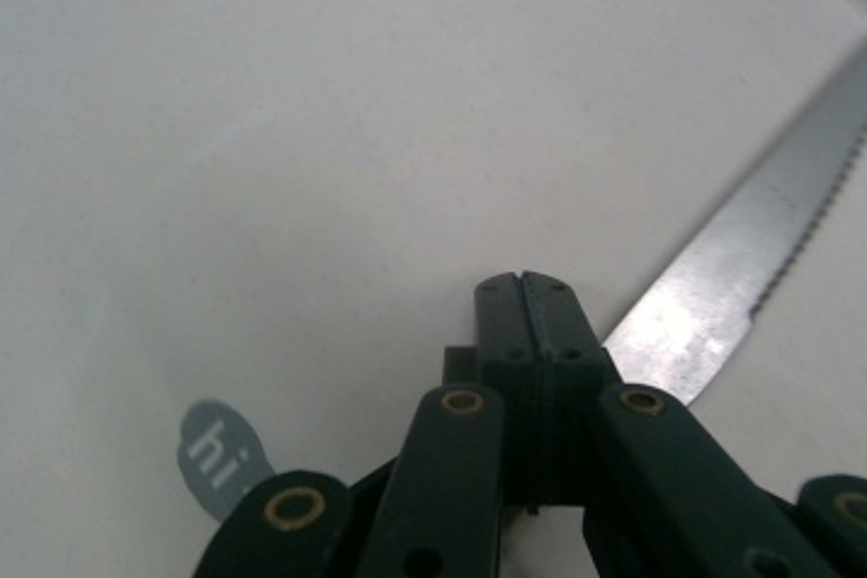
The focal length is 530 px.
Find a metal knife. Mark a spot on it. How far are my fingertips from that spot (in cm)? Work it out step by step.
Where the fingertips would meet: pixel (511, 326), depth ≈ 11.2 cm
Metal knife: pixel (673, 341), depth ≈ 10.7 cm
Forward = object depth − fingertip depth = 10.7 − 11.2 = -0.5 cm
Right of the fingertips ≈ 3.3 cm
Down from the fingertips ≈ 0.3 cm
Distance = √(forward² + right² + down²) = √((-0.5)² + 3.3² + 0.3²) = 3.4 cm
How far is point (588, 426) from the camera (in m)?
0.08
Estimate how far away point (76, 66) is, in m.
0.14
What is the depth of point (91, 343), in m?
0.12
